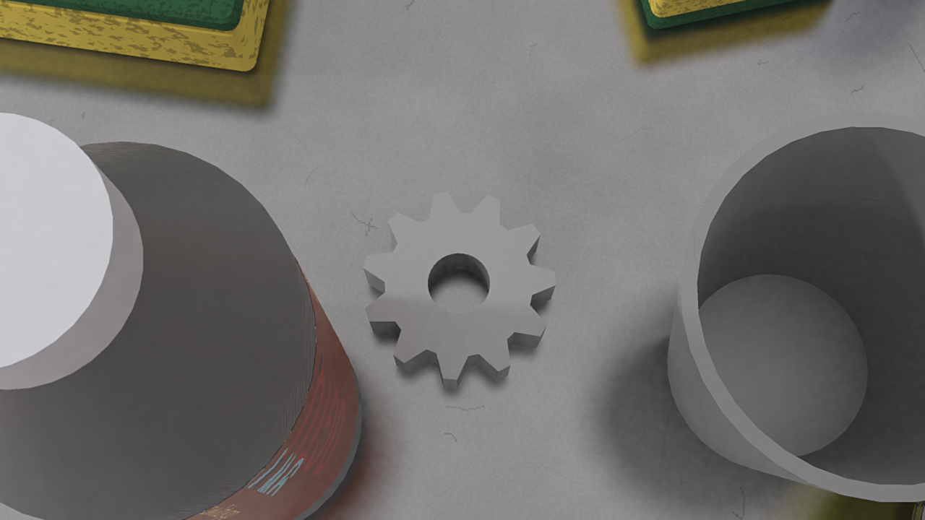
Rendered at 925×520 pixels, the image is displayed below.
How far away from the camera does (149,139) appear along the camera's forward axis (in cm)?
30.7

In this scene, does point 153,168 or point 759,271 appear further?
point 759,271

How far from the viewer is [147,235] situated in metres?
0.151

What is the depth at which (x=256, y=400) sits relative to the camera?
0.171 metres

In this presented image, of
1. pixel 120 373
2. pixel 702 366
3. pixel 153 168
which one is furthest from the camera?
pixel 702 366

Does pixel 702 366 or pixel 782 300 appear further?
pixel 782 300

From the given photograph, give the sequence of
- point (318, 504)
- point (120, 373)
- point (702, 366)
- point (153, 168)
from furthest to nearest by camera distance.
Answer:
point (318, 504) → point (702, 366) → point (153, 168) → point (120, 373)

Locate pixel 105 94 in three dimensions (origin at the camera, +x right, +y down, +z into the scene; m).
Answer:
(-0.094, -0.044, 0.311)

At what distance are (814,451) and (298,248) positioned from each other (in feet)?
0.451

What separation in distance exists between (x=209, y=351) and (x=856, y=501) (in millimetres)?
186

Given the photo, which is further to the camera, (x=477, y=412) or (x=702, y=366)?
(x=477, y=412)

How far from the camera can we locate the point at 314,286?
29.8 centimetres

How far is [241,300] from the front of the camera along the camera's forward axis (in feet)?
0.544

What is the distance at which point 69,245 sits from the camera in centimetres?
13.0

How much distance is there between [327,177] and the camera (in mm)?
305

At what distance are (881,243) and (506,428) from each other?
0.322 feet

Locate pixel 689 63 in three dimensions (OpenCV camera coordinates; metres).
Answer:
(0.061, -0.052, 0.313)

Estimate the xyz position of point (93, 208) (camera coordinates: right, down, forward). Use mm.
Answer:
(-41, -6, 131)

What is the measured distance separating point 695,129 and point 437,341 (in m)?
0.091

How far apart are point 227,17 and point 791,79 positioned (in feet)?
0.484

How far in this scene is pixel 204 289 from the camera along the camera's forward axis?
6.26 inches

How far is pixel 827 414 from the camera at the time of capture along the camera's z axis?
0.939ft

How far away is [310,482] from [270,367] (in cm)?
7.6
